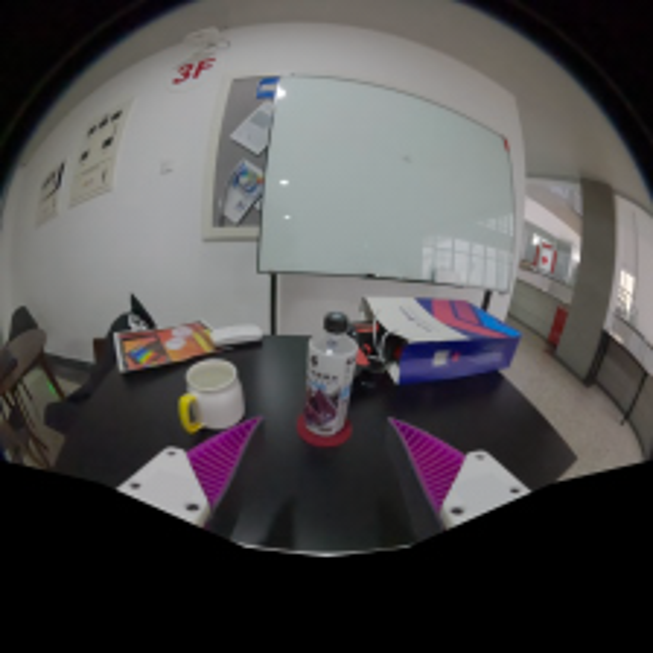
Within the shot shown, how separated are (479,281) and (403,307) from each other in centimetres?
60.6

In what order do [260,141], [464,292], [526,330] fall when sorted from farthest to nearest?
[526,330] > [464,292] > [260,141]

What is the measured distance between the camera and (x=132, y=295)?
2.303ft

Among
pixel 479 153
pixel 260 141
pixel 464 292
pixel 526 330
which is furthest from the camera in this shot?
pixel 526 330

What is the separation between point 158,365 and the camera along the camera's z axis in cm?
47.7

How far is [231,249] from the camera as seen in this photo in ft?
4.099

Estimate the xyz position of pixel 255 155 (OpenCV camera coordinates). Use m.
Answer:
(-0.365, -0.862, 1.046)

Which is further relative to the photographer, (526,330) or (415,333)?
(526,330)

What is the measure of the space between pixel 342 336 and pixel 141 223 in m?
1.456

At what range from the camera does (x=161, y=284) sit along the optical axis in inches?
49.37

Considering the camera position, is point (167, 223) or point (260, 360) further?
point (167, 223)

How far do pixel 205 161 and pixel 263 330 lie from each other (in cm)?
103.5

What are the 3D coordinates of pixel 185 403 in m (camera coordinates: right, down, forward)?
(-0.196, 0.108, 0.301)

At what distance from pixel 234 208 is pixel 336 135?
0.646 m

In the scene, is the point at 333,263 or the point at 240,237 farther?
the point at 240,237

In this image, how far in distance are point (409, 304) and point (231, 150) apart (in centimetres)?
114.8

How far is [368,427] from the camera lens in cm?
40.3

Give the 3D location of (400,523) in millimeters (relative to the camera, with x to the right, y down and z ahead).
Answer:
(92, 246, 234)

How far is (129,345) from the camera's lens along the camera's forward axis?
517mm

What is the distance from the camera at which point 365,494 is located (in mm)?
280

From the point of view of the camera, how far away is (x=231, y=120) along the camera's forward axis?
3.040ft

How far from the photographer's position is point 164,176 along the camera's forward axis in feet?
3.286

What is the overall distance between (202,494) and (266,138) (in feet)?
4.630
